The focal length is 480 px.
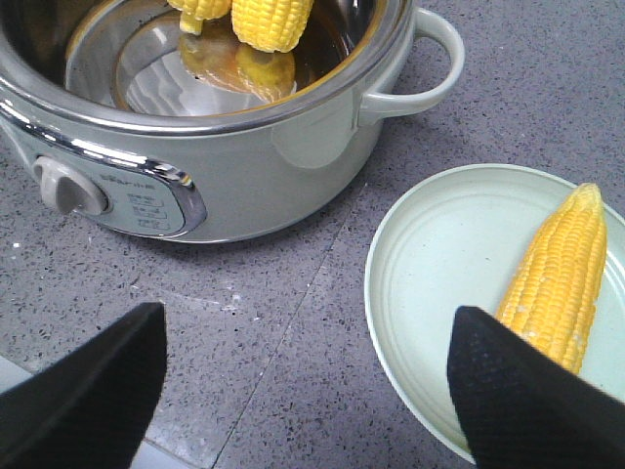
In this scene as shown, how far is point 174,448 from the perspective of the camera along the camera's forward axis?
27.5 cm

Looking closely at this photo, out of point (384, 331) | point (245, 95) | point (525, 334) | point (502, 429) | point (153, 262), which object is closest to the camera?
point (502, 429)

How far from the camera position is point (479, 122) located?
1.304ft

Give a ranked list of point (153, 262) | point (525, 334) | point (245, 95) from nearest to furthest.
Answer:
1. point (525, 334)
2. point (153, 262)
3. point (245, 95)

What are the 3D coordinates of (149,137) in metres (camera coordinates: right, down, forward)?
(-0.071, -0.036, 0.211)

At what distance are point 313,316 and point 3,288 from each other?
0.645ft

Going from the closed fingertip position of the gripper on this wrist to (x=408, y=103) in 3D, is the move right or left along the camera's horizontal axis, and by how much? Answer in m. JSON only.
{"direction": "right", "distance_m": 0.047}

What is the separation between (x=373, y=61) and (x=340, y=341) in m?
0.171

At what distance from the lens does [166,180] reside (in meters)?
0.228

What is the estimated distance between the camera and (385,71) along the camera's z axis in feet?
0.810

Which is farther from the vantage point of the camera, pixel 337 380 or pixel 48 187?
pixel 337 380

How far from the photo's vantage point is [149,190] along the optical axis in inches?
9.17

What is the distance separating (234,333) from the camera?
12.04 inches

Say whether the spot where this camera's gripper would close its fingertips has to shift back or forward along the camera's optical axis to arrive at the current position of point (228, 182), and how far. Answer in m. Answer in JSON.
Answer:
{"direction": "forward", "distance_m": 0.121}

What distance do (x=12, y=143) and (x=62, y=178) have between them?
0.046 m

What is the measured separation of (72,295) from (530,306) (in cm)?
27.8

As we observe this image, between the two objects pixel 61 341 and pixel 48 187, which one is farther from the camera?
pixel 61 341

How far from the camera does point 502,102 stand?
410 mm

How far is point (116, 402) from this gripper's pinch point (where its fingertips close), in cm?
5.0

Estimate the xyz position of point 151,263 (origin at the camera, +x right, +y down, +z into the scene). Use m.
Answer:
(-0.107, 0.029, 0.321)

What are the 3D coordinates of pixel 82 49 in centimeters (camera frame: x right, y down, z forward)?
(-15.2, -11.3, 32.3)

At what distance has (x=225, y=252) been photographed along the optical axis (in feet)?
1.079

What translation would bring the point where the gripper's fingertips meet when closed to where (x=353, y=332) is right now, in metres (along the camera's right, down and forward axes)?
(0.026, 0.043, 0.191)

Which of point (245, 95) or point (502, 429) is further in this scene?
point (245, 95)

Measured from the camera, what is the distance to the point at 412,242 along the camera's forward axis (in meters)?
0.330

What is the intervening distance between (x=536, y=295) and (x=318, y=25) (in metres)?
0.231

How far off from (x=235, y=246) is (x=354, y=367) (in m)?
0.112
